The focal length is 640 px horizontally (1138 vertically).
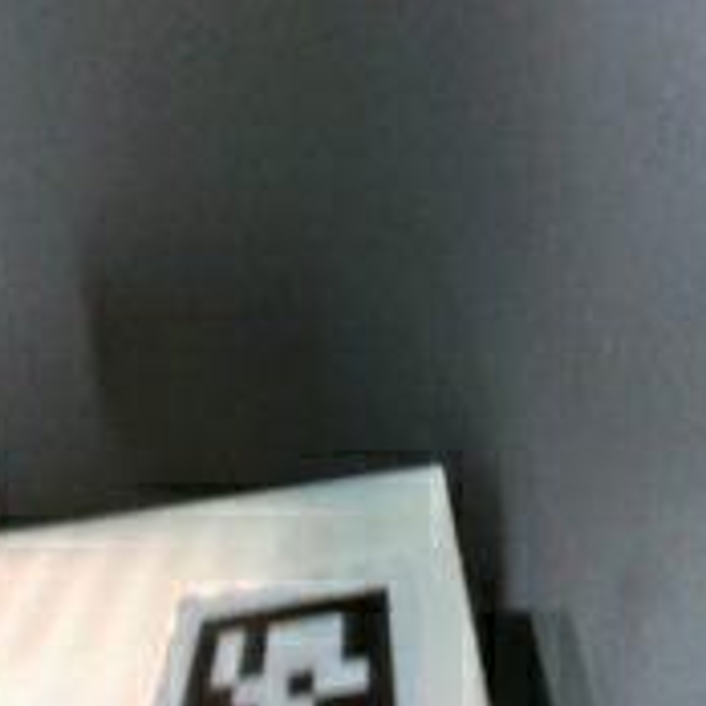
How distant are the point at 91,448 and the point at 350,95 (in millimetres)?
43

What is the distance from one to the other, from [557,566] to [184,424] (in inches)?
2.02

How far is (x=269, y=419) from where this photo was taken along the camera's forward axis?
0.084 meters

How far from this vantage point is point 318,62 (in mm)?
75

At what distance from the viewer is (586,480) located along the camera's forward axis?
0.279ft

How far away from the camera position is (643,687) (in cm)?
9.2

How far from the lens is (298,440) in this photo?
0.278 ft

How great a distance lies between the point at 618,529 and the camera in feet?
0.284

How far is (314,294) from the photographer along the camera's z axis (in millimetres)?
80

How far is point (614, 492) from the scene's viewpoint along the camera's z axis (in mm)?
85

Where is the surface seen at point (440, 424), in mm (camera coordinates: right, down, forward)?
(12, 5, 84)

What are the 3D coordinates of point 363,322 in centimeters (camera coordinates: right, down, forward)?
(0.1, -0.2, 8.2)

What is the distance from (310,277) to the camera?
3.15 inches

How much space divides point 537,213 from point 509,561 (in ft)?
0.091

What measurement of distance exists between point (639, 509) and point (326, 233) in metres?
0.047

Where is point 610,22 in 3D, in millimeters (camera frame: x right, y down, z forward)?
(30, -22, 73)

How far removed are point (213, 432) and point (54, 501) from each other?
0.022 metres
